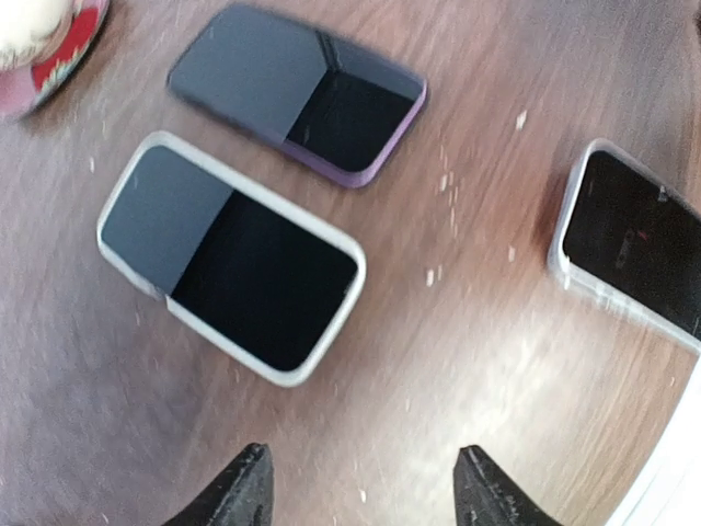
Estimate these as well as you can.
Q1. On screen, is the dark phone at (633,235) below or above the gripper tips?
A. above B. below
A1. A

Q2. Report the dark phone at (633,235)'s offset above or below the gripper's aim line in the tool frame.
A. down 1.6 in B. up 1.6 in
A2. B

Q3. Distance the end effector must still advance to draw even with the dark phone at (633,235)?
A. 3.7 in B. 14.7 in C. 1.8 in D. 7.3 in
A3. A

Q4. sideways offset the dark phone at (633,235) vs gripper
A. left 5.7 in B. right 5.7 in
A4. B

